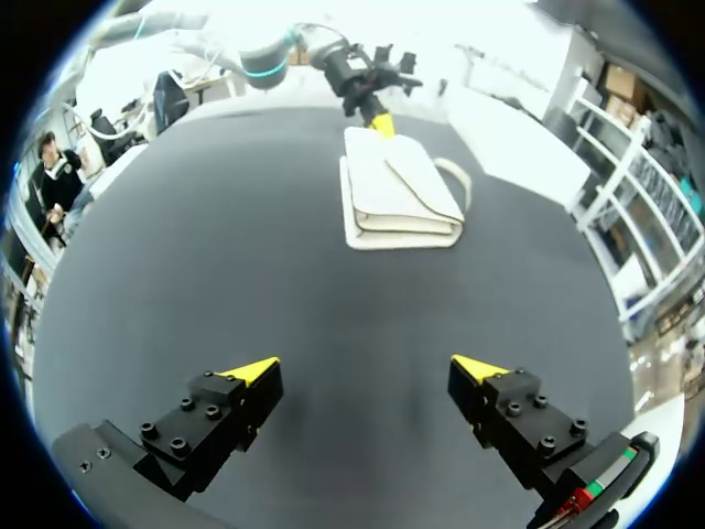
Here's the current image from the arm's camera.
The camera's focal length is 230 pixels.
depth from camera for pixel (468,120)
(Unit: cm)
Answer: 49.6
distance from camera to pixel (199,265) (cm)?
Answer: 22.5
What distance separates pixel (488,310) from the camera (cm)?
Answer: 24.3
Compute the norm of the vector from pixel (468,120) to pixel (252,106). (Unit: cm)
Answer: 66.7
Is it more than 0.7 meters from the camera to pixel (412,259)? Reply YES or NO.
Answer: NO
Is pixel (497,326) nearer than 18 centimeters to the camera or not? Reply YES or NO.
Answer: NO
